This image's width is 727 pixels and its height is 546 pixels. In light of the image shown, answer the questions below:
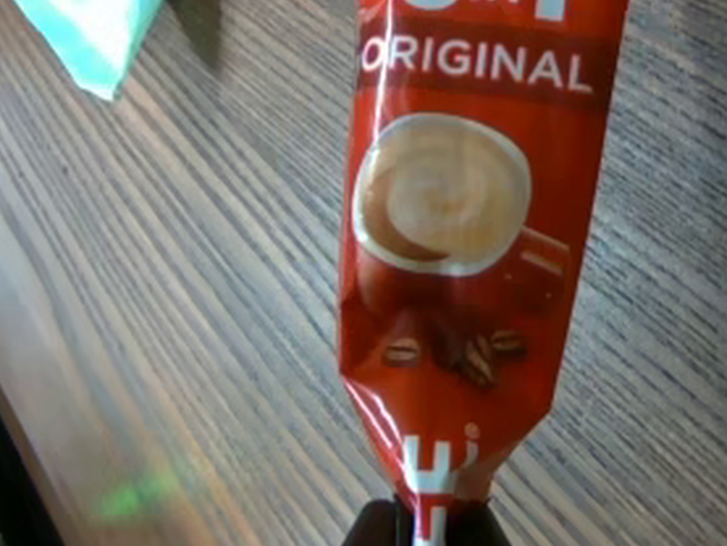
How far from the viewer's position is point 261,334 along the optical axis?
208 millimetres

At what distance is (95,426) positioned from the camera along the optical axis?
0.311m

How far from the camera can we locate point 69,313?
31.1 centimetres

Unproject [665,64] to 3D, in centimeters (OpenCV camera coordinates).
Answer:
(4.1, -2.8, 11.1)

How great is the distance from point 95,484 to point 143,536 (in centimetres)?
3.9

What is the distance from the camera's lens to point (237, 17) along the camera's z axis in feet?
0.628

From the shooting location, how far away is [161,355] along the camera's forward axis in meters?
0.256

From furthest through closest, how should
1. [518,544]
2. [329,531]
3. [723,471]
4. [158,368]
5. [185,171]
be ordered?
1. [158,368]
2. [185,171]
3. [329,531]
4. [518,544]
5. [723,471]

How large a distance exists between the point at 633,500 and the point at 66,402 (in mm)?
252

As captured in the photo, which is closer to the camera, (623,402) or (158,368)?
(623,402)

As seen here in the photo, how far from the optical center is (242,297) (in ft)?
0.695

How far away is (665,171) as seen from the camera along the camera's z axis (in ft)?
0.374

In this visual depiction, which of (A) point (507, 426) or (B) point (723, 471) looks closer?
(A) point (507, 426)

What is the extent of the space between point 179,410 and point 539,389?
0.187 meters

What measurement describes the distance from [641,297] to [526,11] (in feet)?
0.186

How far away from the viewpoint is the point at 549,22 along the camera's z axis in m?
0.079

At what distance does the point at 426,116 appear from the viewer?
8.0 centimetres

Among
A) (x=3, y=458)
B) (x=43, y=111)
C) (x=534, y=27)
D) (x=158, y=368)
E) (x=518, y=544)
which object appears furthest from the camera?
(x=3, y=458)

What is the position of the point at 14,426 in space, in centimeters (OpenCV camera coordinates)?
(-15.3, 6.7, 39.3)

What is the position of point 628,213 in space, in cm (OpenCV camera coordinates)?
(3.8, -0.9, 12.0)

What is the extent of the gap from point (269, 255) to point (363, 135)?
118mm

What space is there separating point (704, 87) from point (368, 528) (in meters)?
0.070

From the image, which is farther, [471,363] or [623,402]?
[623,402]
